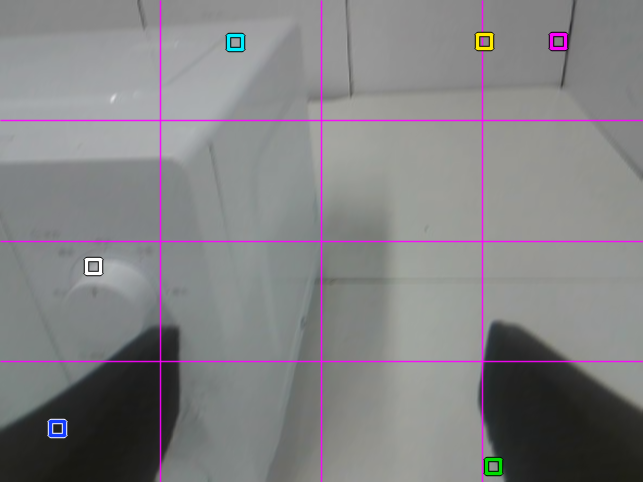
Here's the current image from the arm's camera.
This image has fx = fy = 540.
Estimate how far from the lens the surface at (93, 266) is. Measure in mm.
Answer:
260 mm
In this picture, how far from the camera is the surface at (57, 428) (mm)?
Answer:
78 mm
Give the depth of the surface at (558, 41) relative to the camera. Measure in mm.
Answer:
940 mm
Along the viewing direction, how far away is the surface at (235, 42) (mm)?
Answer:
416 mm
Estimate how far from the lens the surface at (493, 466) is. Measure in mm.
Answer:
377 mm
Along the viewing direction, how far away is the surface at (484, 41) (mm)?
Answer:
953 mm
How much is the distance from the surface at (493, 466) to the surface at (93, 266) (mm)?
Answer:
290 mm
